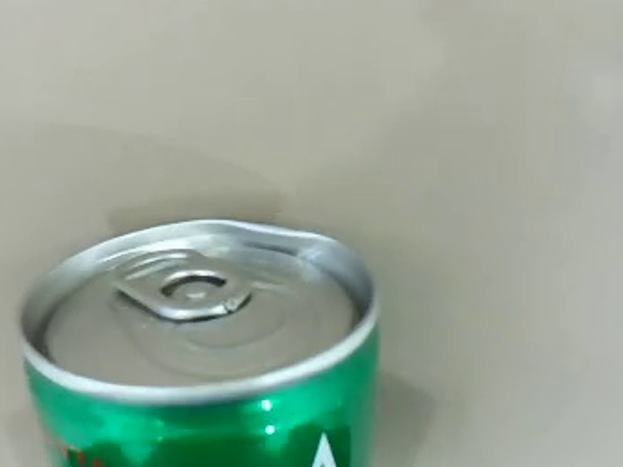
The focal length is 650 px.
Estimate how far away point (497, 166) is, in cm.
10.7
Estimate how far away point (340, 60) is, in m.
0.100
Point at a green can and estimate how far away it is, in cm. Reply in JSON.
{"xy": [203, 352], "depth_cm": 9.8}
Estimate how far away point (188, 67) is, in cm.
10.3
